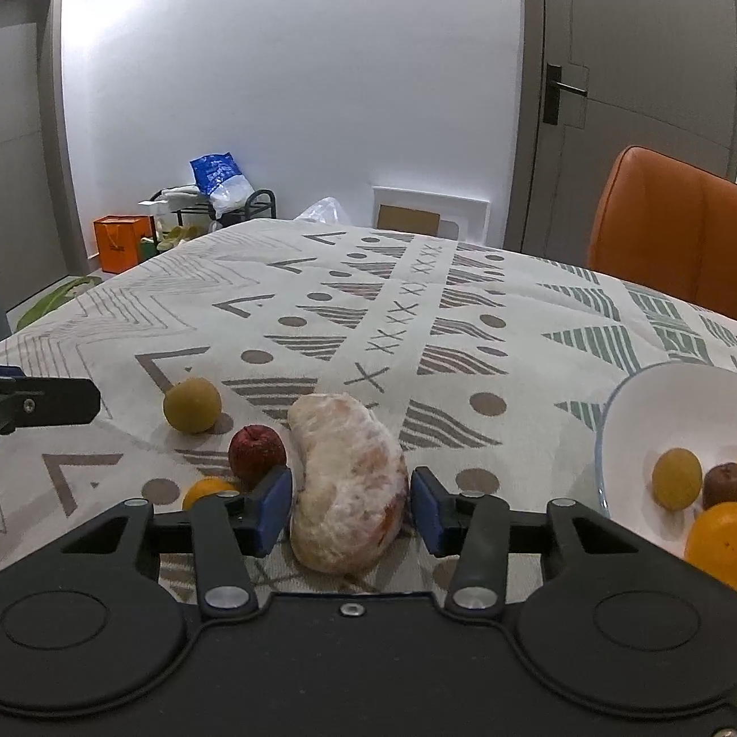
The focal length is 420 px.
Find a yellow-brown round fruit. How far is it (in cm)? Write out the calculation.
Position in the image: (191, 406)
Endpoints: (180, 382), (205, 432)
Size in the image = √((205 - 180)² + (432 - 382)²) = 56 px
Physical size ≈ 2.6 cm
Depth = focal length × physical size / size in the image = 420 × 2.6 / 56 = 19.5 cm
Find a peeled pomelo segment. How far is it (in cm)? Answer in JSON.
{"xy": [348, 482], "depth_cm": 13.0}
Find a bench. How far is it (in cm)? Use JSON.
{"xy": [397, 318], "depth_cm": 28.0}
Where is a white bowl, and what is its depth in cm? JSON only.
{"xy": [680, 392], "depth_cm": 17.0}
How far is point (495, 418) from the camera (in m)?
0.20
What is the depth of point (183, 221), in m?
1.87
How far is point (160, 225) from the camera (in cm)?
186.5
